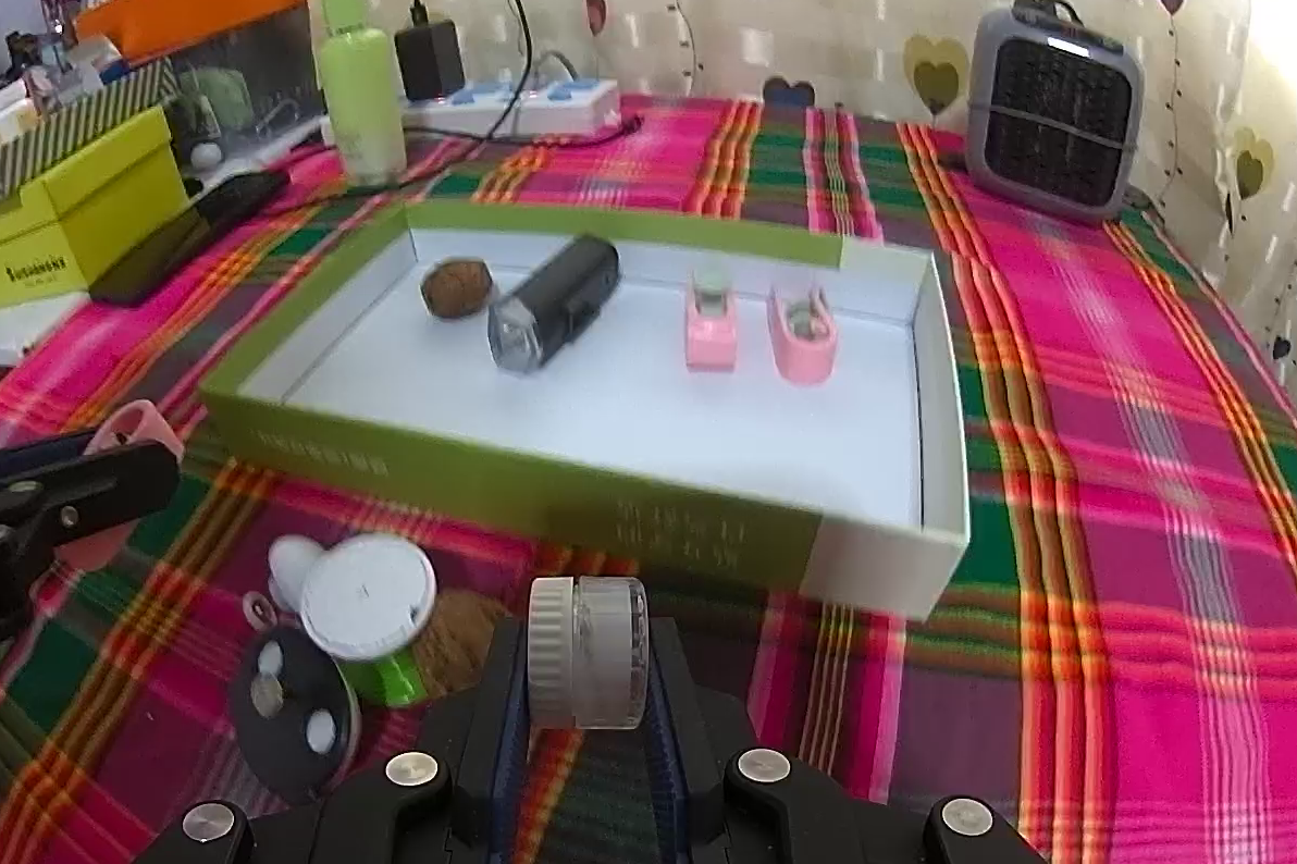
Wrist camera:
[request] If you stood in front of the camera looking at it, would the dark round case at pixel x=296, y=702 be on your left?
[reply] no
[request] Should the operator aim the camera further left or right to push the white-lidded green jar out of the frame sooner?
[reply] right
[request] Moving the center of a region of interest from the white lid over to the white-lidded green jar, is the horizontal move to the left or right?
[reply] left
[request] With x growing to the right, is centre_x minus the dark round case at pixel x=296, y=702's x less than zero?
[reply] no
